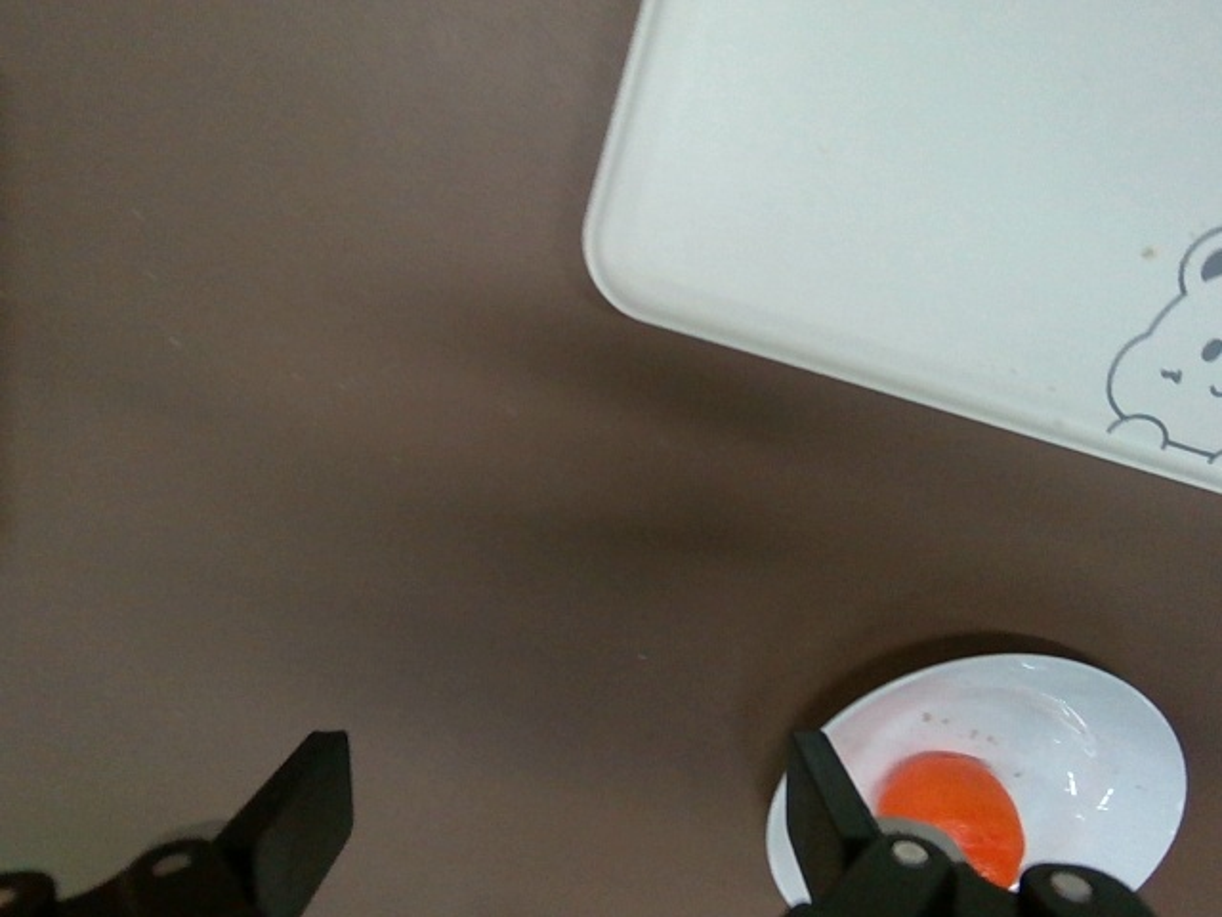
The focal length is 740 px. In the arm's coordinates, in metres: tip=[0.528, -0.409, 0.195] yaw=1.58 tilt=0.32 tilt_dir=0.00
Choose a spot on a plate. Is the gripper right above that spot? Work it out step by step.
Plate: pixel (1089, 736)
Spot straight below the gripper: (595, 425)
Gap right in the picture: about 0.261 m
Gap up in the picture: about -0.171 m
Picture right, in the arm's axes = (cos(yaw), sin(yaw)) = (cos(1.58), sin(1.58)) = (-0.009, 1.000)
Picture up, in the arm's axes = (-sin(yaw), cos(yaw)) = (-1.000, -0.009)
Move = gap right * picture right + gap up * picture up = 0.261 * (-0.009, 1.000) + (-0.171) * (-1.000, -0.009) = (0.169, 0.263) m
Target = tip + move = (0.528, -0.409) + (0.169, 0.263) = (0.697, -0.146) m
Length of the move = sqrt(0.169^2 + 0.263^2) = 0.313 m
Lined up (within 0.02 m)? 0.313 >= 0.02, so no
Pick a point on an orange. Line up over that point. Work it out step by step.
Orange: pixel (948, 812)
Spot straight below the gripper: (595, 425)
Gap right in the picture: about 0.179 m
Gap up in the picture: about -0.199 m
Picture right, in the arm's axes = (cos(yaw), sin(yaw)) = (cos(1.58), sin(1.58)) = (-0.009, 1.000)
Picture up, in the arm's axes = (-sin(yaw), cos(yaw)) = (-1.000, -0.009)
Move = gap right * picture right + gap up * picture up = 0.179 * (-0.009, 1.000) + (-0.199) * (-1.000, -0.009) = (0.197, 0.181) m
Target = tip + move = (0.528, -0.409) + (0.197, 0.181) = (0.725, -0.228) m
Length of the move = sqrt(0.197^2 + 0.181^2) = 0.268 m
Already lined up (within 0.02 m)? 0.268 >= 0.02, so no
